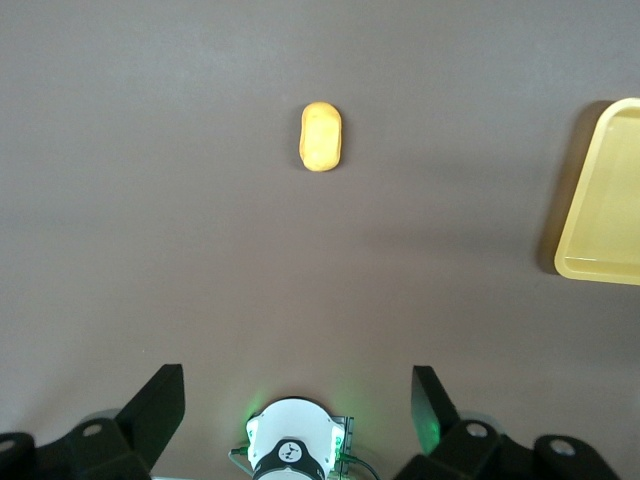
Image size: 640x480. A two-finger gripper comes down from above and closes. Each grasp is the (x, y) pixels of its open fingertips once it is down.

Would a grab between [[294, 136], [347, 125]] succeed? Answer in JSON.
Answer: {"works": true}

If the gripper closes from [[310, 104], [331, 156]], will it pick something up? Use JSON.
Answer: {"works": false, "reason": "finger_hits_object"}

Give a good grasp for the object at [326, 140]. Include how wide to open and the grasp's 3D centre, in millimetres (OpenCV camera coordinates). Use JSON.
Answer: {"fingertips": [[294, 136], [348, 137]], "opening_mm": 76, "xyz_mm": [-2, -151, 546]}

